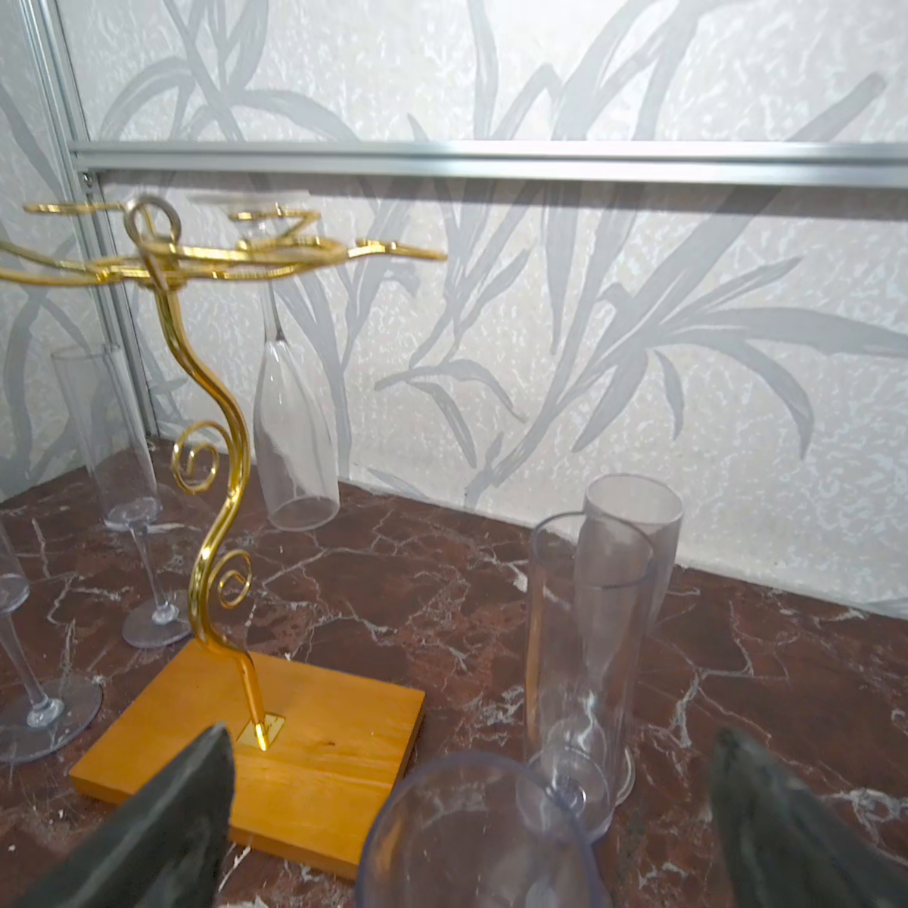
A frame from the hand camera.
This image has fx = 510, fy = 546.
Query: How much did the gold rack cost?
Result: Can't tell from the photo
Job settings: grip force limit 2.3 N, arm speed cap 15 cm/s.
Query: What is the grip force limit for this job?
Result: 2.3 N
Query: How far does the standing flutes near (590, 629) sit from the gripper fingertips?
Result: ~10.1cm
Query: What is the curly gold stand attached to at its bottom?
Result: A flat wooden base
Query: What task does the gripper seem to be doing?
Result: Hanging glasses on a rack
